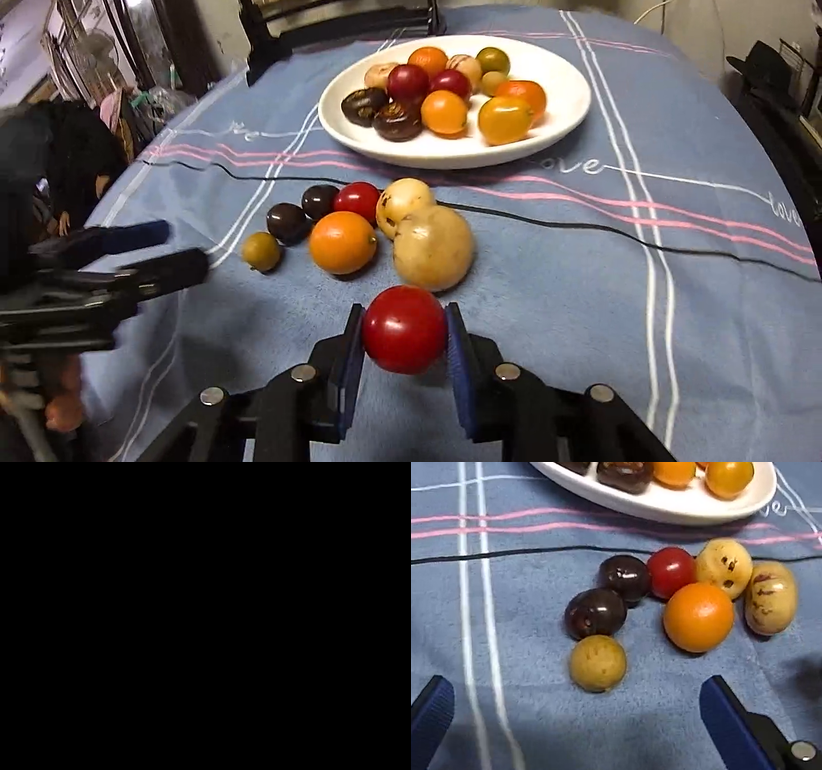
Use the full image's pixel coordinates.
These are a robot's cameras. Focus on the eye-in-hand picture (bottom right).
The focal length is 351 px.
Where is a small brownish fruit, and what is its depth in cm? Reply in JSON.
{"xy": [598, 663], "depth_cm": 15.1}
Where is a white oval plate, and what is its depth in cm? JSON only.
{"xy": [758, 495], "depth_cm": 25.3}
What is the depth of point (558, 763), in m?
0.140
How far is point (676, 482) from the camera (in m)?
0.256
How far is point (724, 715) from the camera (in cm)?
9.3
